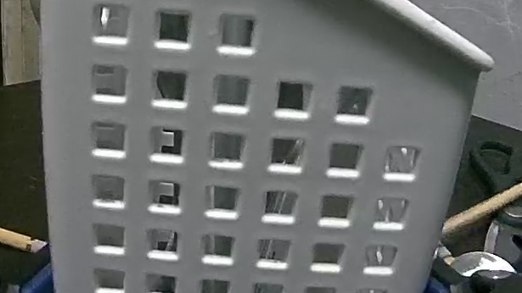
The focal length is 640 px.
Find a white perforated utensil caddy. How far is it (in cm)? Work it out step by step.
Position in the image: (255, 186)
Edge pixels: (42, 119), (470, 114)
Size in the image = sqrt((470 - 42)**2 + (119 - 114)**2) = 428 px
Physical size ~ 6.6 cm
Depth = focal length * physical size / size in the image = 640 * 6.6 / 428 = 9.9 cm
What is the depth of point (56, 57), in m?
0.091
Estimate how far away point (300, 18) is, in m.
0.089
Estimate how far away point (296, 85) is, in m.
0.093
